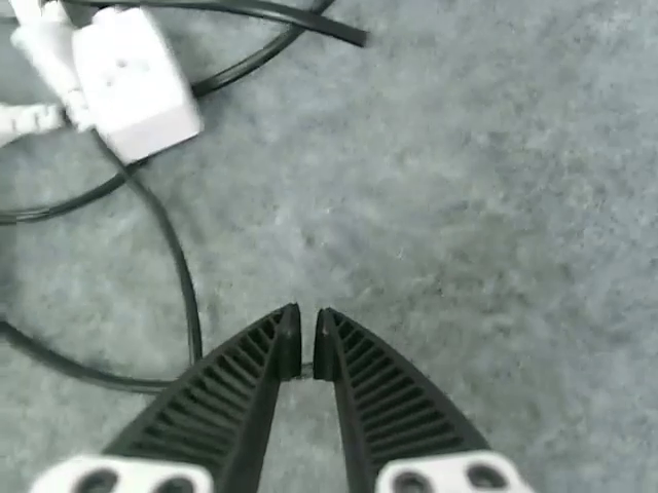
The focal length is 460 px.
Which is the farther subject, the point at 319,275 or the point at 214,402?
the point at 319,275

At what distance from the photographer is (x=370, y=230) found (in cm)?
17.3

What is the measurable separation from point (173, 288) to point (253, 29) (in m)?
0.106

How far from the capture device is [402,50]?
185mm

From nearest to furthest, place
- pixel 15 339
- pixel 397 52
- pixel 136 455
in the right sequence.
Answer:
1. pixel 136 455
2. pixel 15 339
3. pixel 397 52

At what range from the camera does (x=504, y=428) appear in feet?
0.536

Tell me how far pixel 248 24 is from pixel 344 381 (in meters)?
0.150

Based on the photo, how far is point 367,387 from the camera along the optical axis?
0.098 m

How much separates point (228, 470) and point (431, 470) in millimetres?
33

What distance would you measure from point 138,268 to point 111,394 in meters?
0.044

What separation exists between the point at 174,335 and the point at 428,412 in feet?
0.351

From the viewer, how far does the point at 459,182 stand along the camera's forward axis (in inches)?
6.95

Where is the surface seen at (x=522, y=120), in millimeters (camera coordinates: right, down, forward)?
(71, -49, 181)

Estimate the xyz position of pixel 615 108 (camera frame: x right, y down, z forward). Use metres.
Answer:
(0.109, -0.055, 0.184)

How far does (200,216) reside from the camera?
17.2 cm

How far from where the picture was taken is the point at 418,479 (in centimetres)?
7.4

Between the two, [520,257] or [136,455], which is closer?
[136,455]

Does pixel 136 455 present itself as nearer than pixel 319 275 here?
Yes

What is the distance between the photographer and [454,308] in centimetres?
16.9

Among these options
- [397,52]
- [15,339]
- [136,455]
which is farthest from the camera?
[397,52]

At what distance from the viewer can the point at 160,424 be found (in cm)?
8.4

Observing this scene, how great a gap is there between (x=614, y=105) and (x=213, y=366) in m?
0.179

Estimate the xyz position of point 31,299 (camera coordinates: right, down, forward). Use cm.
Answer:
(-11.0, 1.9, 16.5)
